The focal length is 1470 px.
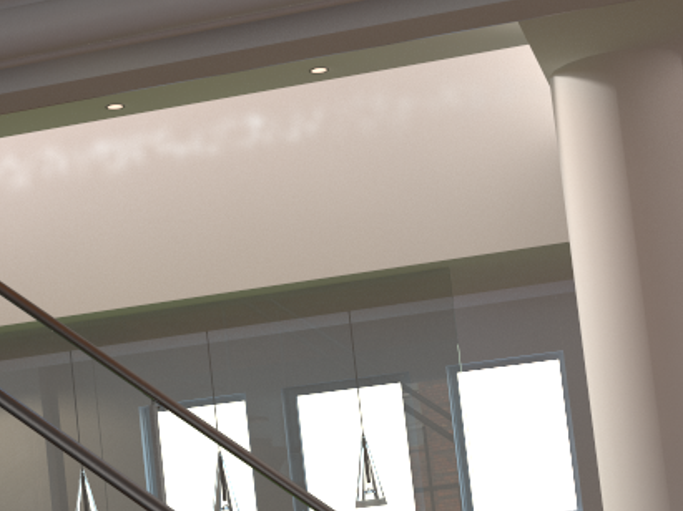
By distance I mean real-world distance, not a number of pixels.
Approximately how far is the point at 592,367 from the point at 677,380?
22 cm

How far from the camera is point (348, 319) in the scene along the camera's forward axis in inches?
181

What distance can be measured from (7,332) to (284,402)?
98 centimetres

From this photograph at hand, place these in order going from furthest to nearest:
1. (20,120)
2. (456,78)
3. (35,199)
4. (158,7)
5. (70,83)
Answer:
(35,199), (456,78), (20,120), (70,83), (158,7)

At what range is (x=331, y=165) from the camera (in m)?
4.52

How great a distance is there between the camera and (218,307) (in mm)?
4715

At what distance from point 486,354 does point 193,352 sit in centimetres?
461

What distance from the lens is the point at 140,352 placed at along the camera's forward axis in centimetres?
477

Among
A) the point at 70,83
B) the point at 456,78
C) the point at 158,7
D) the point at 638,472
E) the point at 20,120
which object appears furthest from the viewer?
the point at 456,78

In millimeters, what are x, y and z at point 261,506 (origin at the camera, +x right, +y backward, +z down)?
(-251, -4598, 791)

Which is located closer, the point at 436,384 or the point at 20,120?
the point at 20,120

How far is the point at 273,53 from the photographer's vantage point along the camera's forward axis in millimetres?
2232

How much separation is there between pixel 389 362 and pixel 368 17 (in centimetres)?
249

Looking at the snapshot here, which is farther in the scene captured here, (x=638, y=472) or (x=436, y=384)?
(x=436, y=384)

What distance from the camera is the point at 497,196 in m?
4.38

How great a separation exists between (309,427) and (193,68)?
97.2 inches

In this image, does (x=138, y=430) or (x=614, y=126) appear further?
(x=138, y=430)

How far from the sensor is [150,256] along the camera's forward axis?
4638 millimetres

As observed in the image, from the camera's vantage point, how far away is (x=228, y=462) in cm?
464

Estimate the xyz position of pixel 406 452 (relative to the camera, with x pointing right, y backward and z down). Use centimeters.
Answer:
(20, -450, 61)

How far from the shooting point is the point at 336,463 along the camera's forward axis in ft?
14.9

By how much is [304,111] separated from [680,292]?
155cm

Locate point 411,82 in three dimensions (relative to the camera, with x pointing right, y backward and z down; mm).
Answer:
(212, -4492, -520)
